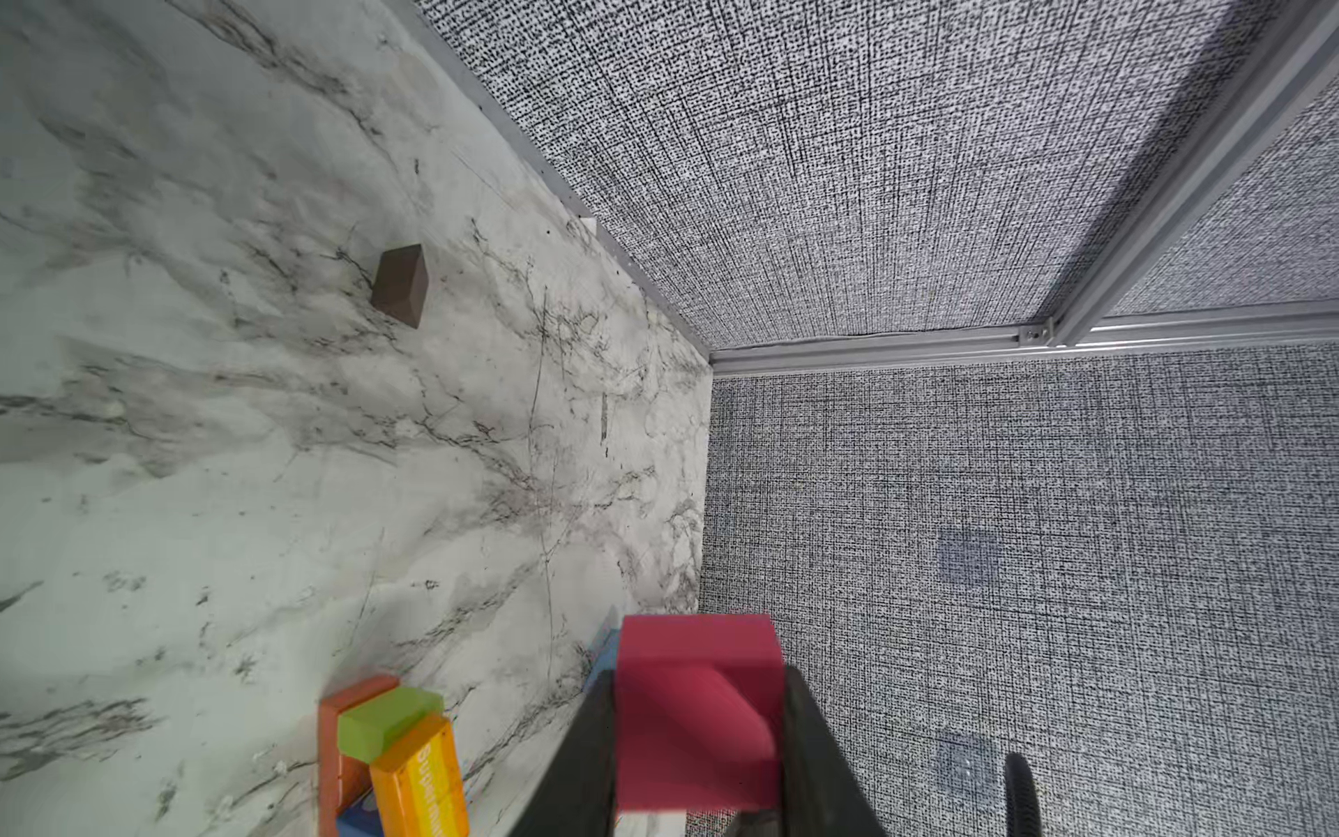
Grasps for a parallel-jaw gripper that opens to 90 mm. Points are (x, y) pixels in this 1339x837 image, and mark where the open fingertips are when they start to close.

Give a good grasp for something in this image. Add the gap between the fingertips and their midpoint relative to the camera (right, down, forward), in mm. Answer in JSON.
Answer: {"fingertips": [[386, 338], [405, 233]], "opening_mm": 55, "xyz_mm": [-153, -70, 243]}

